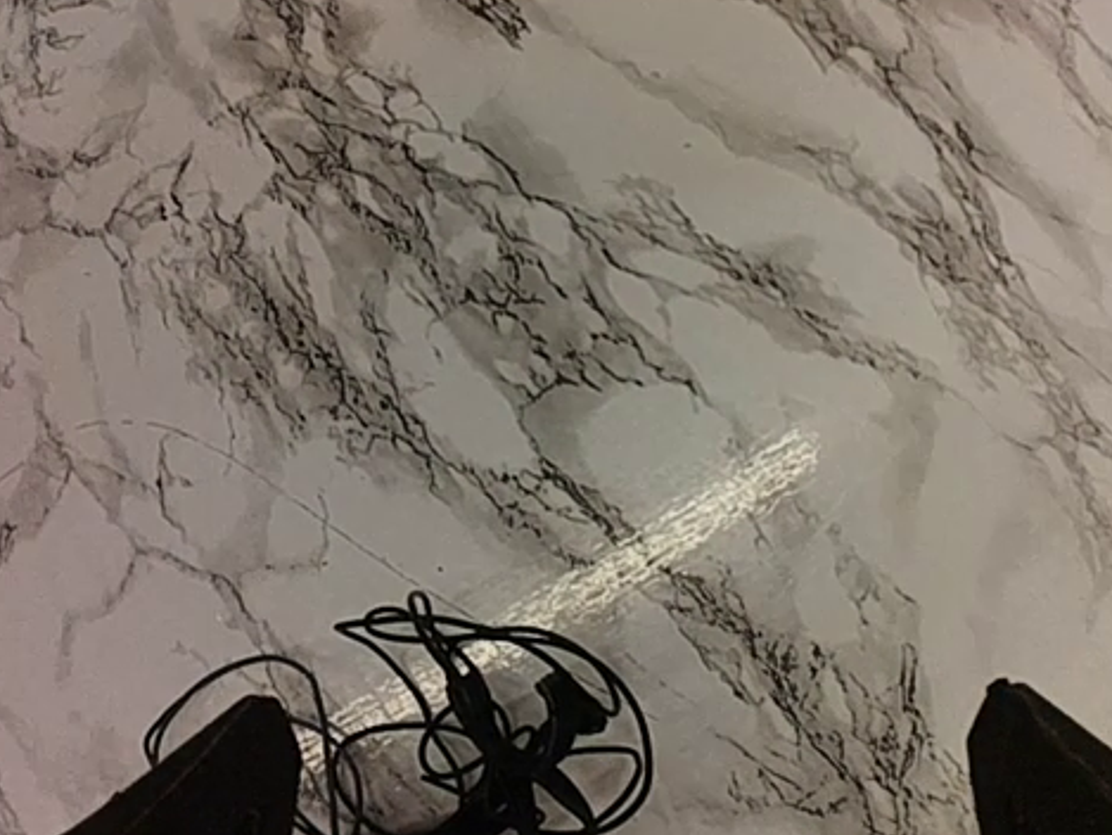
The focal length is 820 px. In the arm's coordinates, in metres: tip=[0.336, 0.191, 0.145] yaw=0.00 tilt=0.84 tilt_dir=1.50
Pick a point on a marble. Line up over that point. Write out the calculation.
Marble: pixel (679, 231)
Where the gripper would land: (599, 697)
Gap right in the picture ≈ 0.027 m
Gap up in the picture ≈ 0.149 m
Picture right, in the arm's axes = (cos(yaw), sin(yaw)) = (cos(0.00), sin(0.00)) = (1.000, 0.000)
Picture up, in the arm's axes = (-sin(yaw), cos(yaw)) = (0.000, 1.000)
Move = gap right · picture right + gap up · picture up = 0.027 · (1.000, 0.000) + 0.149 · (0.000, 1.000) = (0.027, 0.149) m
Goal = tip + move = (0.336, 0.191) + (0.027, 0.149) = (0.363, 0.340) m
Distance to move = √(0.027² + 0.149²) = 0.151 m
Lined up already (within 0.02 m)? 0.151 ≥ 0.02, so no
